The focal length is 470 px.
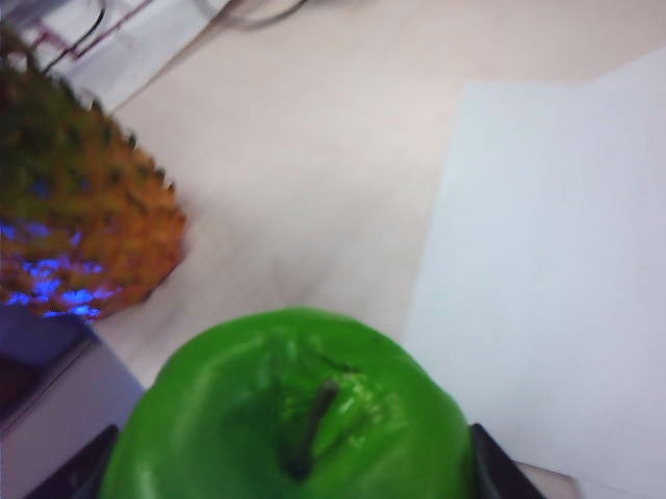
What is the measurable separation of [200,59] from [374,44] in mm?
142

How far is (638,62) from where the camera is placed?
0.896 feet

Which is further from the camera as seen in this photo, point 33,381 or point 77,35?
point 33,381

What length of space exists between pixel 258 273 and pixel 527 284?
13.6 centimetres

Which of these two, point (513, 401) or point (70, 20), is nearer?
point (513, 401)

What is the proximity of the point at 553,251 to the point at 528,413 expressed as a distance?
3.04 inches

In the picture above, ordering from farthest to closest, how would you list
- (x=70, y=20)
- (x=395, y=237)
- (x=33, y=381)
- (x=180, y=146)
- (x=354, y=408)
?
1. (x=33, y=381)
2. (x=70, y=20)
3. (x=180, y=146)
4. (x=395, y=237)
5. (x=354, y=408)

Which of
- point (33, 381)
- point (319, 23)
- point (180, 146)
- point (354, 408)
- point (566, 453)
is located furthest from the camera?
point (33, 381)

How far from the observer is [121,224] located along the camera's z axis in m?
0.22

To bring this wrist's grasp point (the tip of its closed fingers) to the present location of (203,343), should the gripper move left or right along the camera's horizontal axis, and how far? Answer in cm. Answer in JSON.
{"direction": "left", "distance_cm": 1.9}

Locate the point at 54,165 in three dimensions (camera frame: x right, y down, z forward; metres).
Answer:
(-0.112, -0.033, 0.188)

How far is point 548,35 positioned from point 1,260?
32.4cm

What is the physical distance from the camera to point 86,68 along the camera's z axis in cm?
37.5

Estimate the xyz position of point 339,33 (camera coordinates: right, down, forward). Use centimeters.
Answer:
(0.1, -16.1, 35.7)

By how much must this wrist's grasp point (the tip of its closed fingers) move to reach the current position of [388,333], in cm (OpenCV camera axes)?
(3.2, 0.3, 12.5)

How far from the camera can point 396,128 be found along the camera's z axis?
291 mm

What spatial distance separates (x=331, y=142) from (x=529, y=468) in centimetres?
20.5

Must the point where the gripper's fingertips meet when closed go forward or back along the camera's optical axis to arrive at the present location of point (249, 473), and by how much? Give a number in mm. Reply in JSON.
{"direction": "back", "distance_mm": 17}

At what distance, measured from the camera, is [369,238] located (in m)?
0.25

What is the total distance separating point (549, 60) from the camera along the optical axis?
29.0 cm

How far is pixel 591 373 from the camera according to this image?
0.19 m

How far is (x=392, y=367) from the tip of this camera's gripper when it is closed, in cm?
2.4

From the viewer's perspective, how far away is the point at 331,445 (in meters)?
0.08

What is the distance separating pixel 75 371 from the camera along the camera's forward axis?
4.119ft

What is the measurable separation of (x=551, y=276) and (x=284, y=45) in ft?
0.87

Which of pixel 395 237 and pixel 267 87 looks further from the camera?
pixel 267 87

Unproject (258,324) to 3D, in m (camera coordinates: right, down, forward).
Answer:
(-0.017, 0.017, 0.102)
